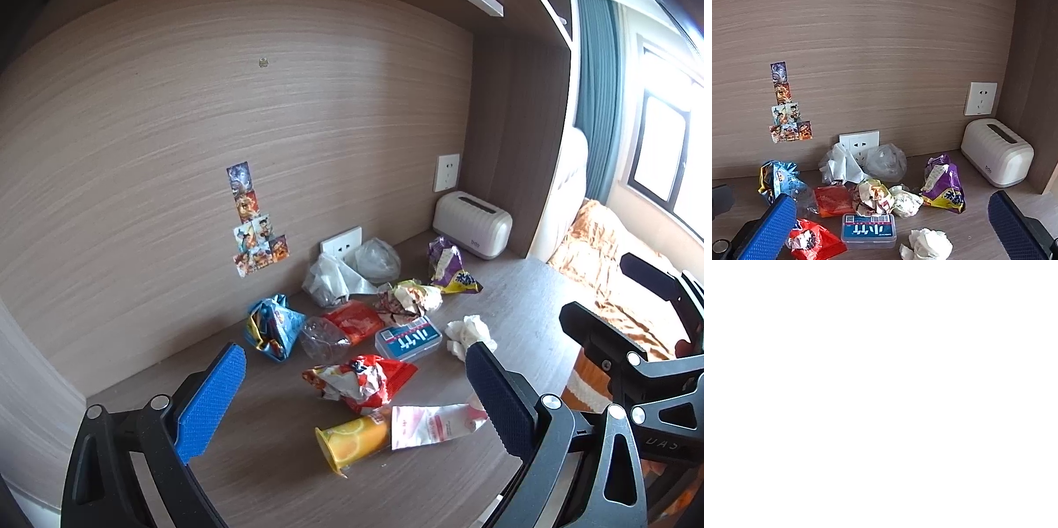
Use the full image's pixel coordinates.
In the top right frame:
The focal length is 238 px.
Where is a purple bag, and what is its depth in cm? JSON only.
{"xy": [944, 183], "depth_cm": 41.4}
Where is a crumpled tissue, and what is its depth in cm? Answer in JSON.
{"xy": [924, 249], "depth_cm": 31.7}
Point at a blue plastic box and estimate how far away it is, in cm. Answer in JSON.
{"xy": [869, 230], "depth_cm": 34.2}
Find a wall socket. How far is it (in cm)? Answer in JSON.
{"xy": [981, 99], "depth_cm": 55.1}
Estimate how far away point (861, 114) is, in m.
0.479
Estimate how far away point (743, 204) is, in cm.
38.8
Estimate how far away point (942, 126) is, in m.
0.559
